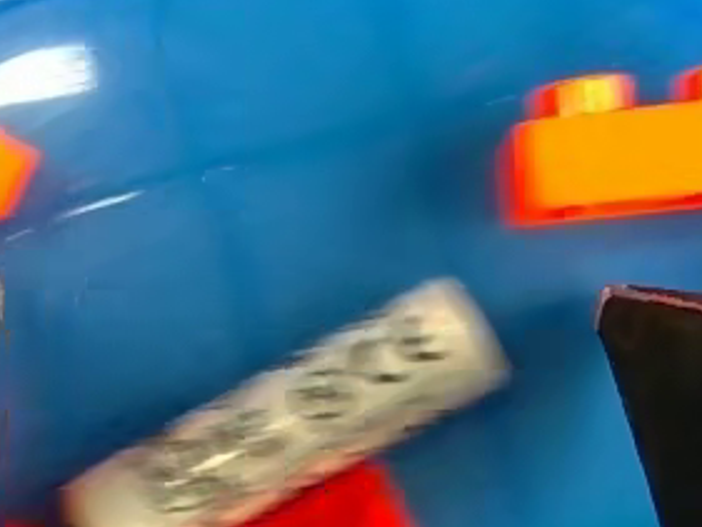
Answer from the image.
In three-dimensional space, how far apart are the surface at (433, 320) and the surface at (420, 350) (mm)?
3
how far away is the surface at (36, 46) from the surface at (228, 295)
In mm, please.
37
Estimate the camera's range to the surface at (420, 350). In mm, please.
100
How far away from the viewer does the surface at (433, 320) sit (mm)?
101
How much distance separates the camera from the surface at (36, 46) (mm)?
112
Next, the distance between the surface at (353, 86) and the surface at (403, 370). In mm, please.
34
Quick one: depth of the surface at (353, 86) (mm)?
113
